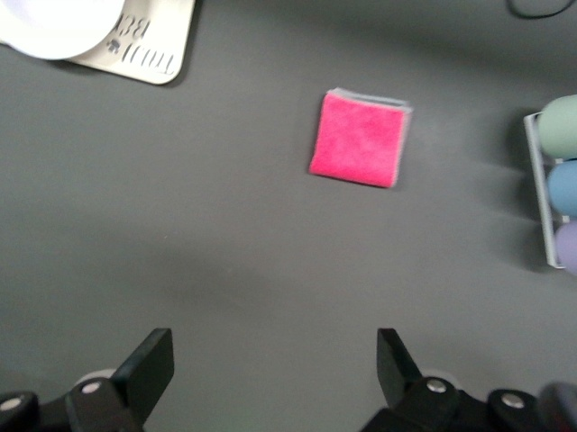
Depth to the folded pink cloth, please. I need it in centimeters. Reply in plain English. 48.3 cm, roughly.
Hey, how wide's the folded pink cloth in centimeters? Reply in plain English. I'd put it at 12.0 cm.
